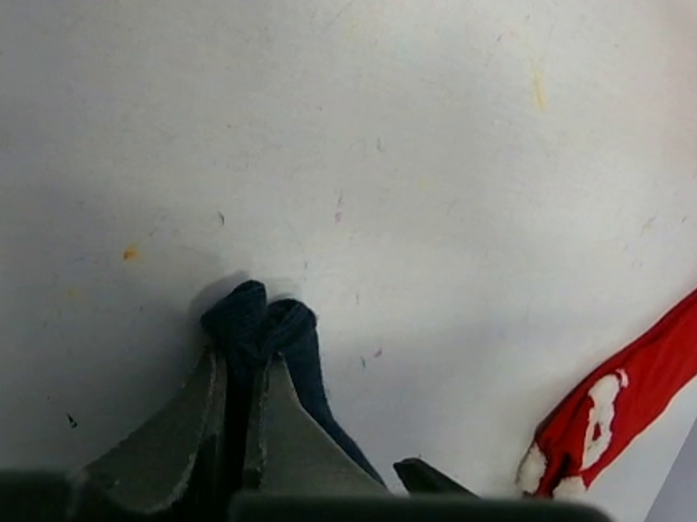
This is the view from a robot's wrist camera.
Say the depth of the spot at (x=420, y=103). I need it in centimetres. 17.3
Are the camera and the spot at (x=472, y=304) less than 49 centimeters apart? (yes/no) yes
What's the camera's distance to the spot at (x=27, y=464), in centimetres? 12.7
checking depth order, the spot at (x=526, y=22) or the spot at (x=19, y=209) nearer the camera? spot at (x=19, y=209)
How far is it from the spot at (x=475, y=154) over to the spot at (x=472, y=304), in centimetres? 5.7
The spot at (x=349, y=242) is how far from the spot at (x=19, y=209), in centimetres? 8.8
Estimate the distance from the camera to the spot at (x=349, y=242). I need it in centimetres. 17.4
